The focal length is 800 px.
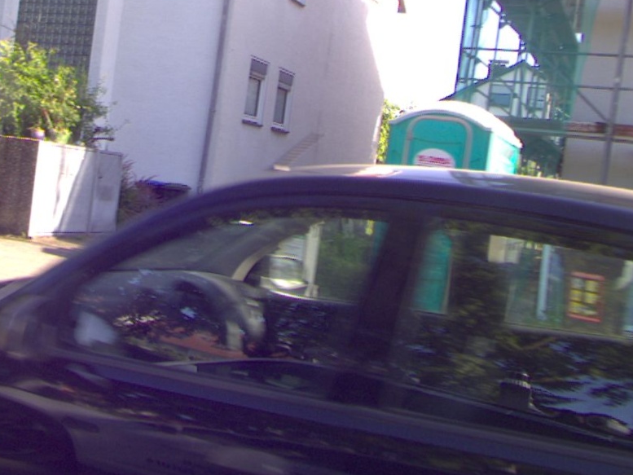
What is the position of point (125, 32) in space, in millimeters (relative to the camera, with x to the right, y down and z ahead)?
(-3843, -3976, 15585)

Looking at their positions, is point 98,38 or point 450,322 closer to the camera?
point 450,322

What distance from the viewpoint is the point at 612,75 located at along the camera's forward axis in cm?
1267

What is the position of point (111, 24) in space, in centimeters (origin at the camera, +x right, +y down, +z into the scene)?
(-406, -406, 1530)

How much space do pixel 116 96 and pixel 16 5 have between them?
306 centimetres

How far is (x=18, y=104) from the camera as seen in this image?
11.8 metres

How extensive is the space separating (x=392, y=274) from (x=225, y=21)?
1361 cm

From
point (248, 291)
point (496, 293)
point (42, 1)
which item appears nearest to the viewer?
point (496, 293)

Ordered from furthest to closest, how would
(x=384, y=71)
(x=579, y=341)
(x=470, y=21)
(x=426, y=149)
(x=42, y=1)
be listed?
(x=384, y=71), (x=42, y=1), (x=470, y=21), (x=426, y=149), (x=579, y=341)

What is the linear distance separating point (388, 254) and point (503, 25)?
430 inches

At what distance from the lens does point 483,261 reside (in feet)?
6.99

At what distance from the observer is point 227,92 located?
49.3ft

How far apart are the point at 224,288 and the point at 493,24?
9857 mm

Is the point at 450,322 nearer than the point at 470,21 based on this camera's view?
Yes

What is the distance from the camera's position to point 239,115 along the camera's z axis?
15.7 m

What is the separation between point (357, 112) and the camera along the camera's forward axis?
2289cm

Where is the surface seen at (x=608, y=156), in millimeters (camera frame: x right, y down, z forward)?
(4025, -1133, 12284)

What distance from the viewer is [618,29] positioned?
12.6 meters

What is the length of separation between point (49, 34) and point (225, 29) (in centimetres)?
332

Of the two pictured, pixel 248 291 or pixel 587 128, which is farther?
pixel 587 128

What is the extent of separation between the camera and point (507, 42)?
1203cm

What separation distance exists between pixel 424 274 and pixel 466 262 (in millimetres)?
404

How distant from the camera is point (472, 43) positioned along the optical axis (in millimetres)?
12445
